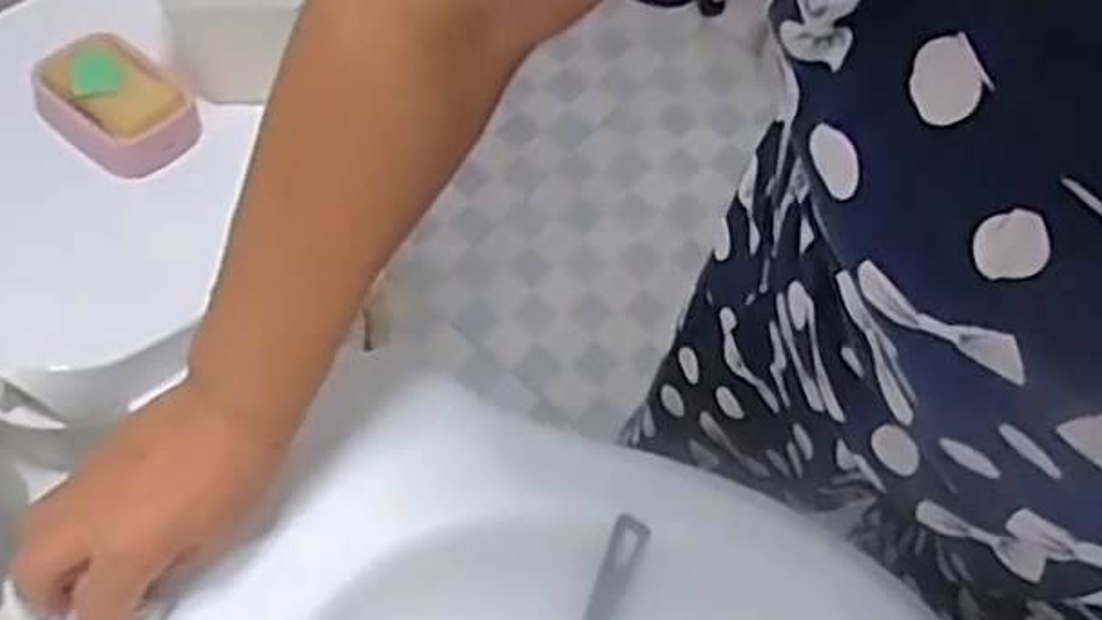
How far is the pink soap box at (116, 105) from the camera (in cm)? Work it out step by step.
Edge pixels: (51, 52), (175, 160)
Real size ≈ 13.4 cm
Size in the image = √((175 - 51)² + (160 - 52)²) = 164 px
Focal length ≈ 1100 px
Depth = focal length · real size / size in the image = 1100 · 13.4 / 164 = 89.9 cm
